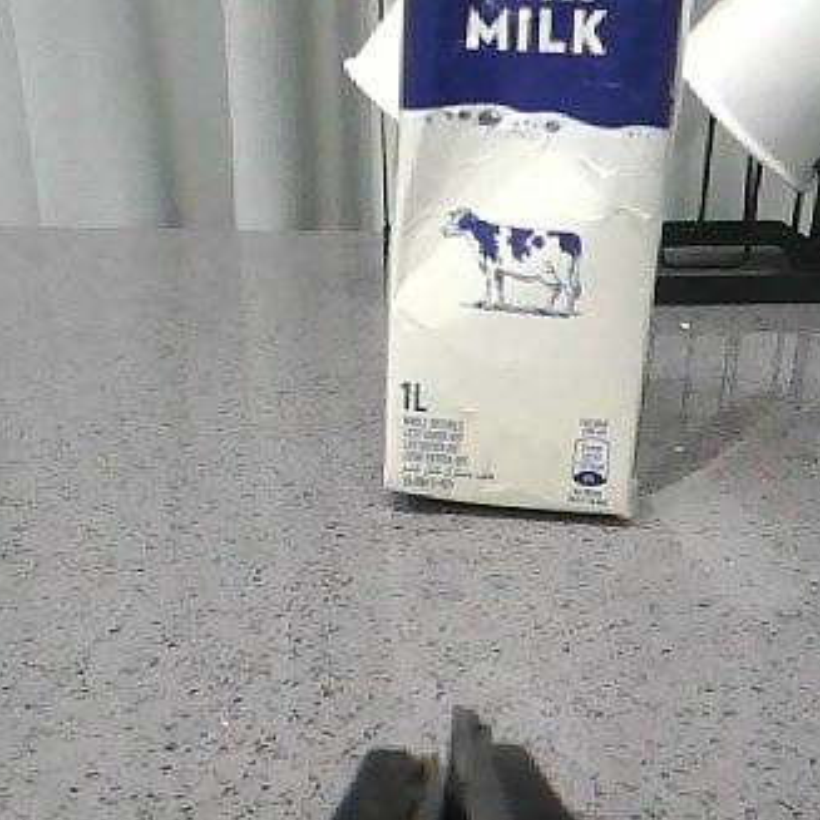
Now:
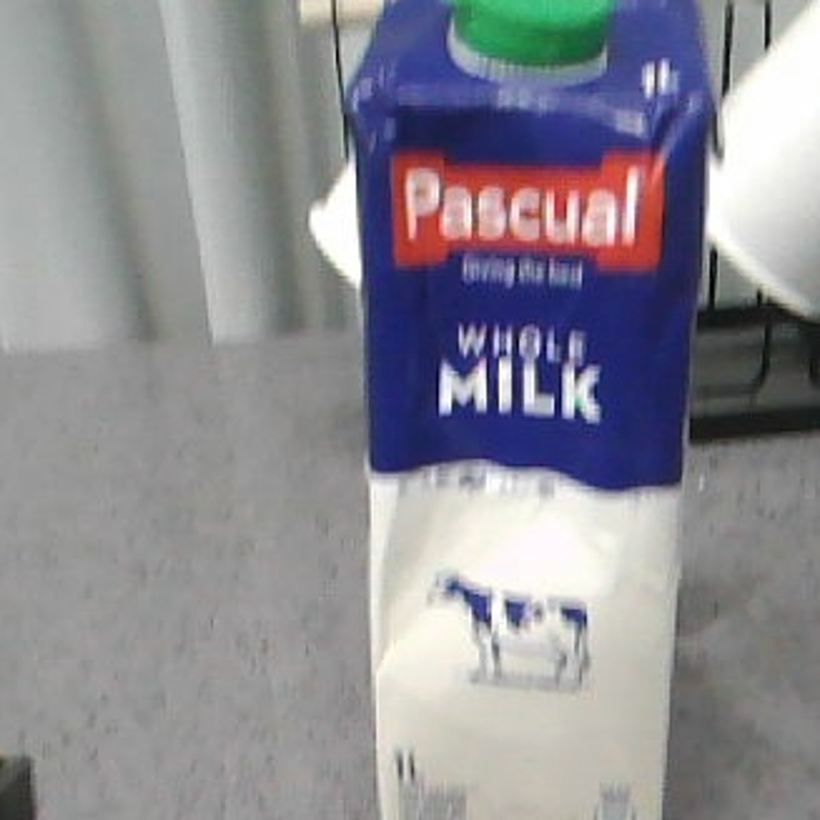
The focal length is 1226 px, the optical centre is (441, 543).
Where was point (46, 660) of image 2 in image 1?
[80, 392]
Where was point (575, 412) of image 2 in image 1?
[583, 47]
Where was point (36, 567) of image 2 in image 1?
[71, 344]
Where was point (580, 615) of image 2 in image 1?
[574, 242]
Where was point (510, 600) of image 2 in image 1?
[515, 227]
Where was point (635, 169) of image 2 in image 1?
out of view
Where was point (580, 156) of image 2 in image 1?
out of view
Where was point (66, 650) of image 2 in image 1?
[99, 389]
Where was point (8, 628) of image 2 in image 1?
[46, 375]
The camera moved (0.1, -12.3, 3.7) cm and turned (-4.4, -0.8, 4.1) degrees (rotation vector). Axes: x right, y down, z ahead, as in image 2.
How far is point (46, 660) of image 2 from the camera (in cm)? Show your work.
In image 1: (80, 392)
Lens distortion: small
Corrected for the turn = (80, 392) rotated by (4.4, 0.8, -4.1) degrees = (81, 322)
Disparity in y = 322 − 660 = -338 px
Pixels from centre = 322 − 543 = -221 px
Depth = (focal length × move down − pixels from centre × move ahead) / disparity = (1226 × (-12.3) − (-221) × 3.7) / (-338) = (-15079.8 − (-817.7)) / (-338) = -14262.1 / (-338) = 42.2 cm
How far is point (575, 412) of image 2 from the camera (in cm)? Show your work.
In image 1: (583, 47)
Lens distortion: small
Corrected for the turn = (583, 47) rotated by (4.4, 0.8, -4.1) degrees = (565, -77)
Disparity in y = -77 − 412 = -489 px
Pixels from centre = -77 − 543 = -620 px
Depth = (focal length × move down − pixels from centre × move ahead) / disparity = (1226 × (-12.3) − (-620) × 3.7) / (-489) = (-15079.8 − (-2294)) / (-489) = -12785.8 / (-489) = 26.1 cm
